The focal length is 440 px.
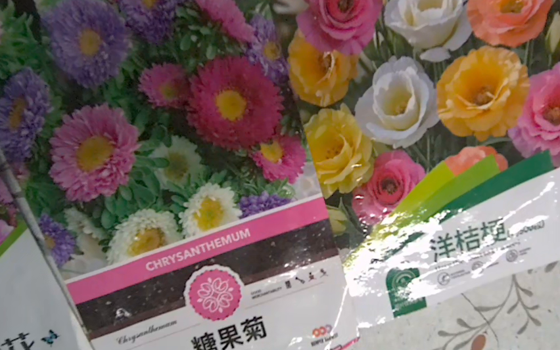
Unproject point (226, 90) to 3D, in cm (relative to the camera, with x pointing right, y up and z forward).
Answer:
(-2.0, 3.1, 17.8)

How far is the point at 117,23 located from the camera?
6.75 inches

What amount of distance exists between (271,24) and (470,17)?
0.081 metres

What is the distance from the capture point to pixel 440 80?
0.183 metres

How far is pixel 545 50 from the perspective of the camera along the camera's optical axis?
180 mm

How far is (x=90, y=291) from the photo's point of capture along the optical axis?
190 mm

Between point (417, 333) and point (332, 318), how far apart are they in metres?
0.044

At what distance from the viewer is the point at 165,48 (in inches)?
6.85

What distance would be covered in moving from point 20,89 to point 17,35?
18mm

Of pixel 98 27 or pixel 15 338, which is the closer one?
pixel 98 27

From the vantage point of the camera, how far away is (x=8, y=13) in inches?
6.67

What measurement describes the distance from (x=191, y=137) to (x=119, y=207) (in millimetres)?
40

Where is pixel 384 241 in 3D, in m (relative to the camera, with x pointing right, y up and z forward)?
(0.047, -0.028, 0.193)

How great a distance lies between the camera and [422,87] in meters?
0.182

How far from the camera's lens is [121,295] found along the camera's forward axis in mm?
191

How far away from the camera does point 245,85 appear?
17.8 centimetres

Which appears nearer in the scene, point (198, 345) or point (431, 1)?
point (431, 1)

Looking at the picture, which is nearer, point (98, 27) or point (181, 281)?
point (98, 27)

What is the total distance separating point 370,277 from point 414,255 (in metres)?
0.022

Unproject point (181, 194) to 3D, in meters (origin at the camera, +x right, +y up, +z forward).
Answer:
(-0.040, -0.008, 0.185)

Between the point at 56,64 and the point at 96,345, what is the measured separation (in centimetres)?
11.0
